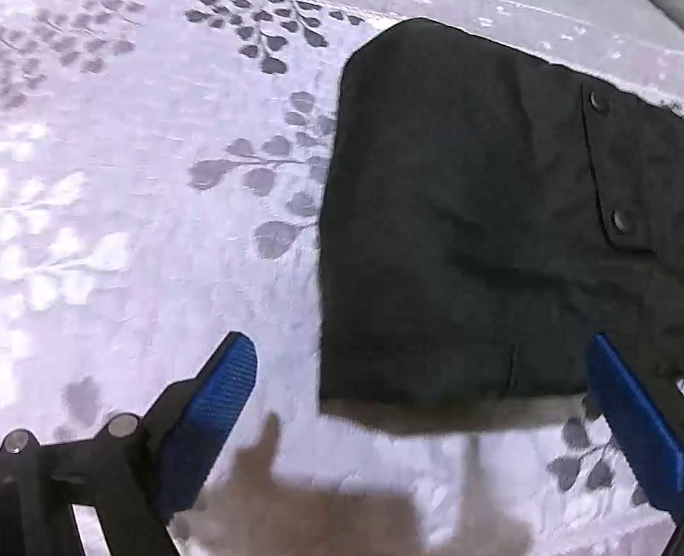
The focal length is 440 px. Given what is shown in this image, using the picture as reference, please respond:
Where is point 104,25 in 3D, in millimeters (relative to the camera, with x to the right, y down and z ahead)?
(-246, -228, 325)

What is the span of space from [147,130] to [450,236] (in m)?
0.225

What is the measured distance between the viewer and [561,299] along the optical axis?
0.178 metres

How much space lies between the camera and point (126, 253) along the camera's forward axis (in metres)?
0.228

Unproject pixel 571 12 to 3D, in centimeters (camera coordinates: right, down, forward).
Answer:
(35.0, -41.6, 51.6)

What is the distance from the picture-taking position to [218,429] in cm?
10.0

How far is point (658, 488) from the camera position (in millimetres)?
62

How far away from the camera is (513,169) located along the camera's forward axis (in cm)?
20.7

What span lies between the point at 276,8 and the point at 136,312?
0.330 m

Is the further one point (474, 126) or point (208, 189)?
point (208, 189)

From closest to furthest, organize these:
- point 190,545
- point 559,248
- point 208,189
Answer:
1. point 190,545
2. point 559,248
3. point 208,189

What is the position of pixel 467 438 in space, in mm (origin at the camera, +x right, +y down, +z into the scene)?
(63, 87, 212)

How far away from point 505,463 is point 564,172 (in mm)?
166

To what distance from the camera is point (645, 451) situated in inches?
2.77

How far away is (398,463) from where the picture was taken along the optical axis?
0.662 feet

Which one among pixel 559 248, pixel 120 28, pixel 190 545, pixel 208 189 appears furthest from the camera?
pixel 120 28

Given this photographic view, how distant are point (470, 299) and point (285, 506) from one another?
130 millimetres

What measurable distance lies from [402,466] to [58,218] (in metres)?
0.243

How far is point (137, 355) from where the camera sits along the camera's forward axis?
0.668 ft

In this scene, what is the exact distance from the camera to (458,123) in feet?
0.688

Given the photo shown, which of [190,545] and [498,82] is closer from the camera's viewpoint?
[190,545]
